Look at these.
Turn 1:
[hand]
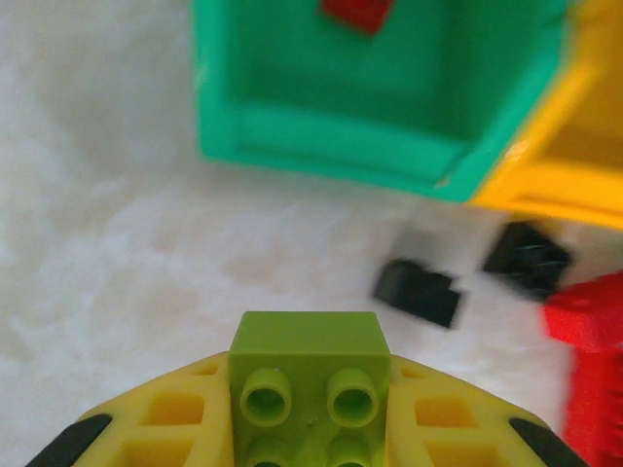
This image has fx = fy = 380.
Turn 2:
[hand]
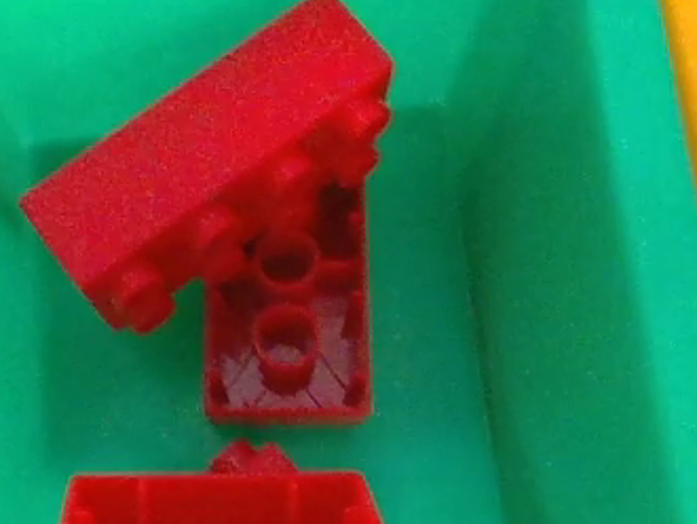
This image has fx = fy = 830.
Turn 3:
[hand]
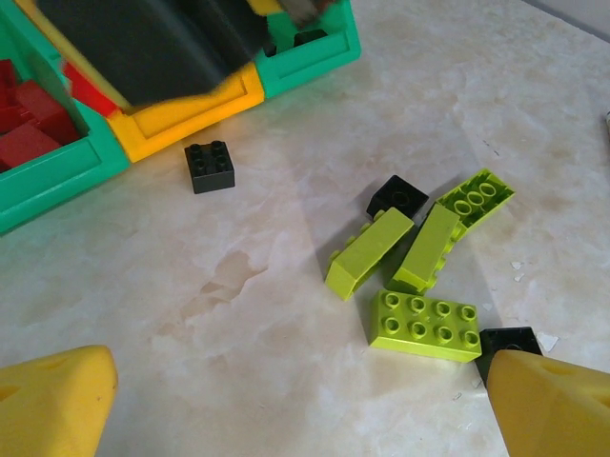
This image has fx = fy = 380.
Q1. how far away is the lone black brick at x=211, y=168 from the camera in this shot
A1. roughly 10.9 in

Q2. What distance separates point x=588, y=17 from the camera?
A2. roughly 21.7 in

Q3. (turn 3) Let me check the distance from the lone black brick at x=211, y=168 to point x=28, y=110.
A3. roughly 5.4 in

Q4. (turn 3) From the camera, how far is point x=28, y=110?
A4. roughly 10.5 in

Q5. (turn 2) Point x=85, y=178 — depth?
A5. roughly 5.2 in

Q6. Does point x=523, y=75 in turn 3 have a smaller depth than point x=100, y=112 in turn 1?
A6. no

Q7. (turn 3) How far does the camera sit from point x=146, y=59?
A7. roughly 4.4 in

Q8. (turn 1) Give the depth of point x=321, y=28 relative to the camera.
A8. roughly 7.5 in

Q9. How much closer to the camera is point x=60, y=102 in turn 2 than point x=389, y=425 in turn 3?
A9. 1.5 in

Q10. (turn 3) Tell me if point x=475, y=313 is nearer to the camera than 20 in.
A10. yes

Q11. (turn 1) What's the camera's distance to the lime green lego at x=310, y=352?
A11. roughly 2.9 in

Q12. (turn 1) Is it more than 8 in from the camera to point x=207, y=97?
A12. no

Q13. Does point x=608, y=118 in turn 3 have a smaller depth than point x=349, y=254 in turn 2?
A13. no

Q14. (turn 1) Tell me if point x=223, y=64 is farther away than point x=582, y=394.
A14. no

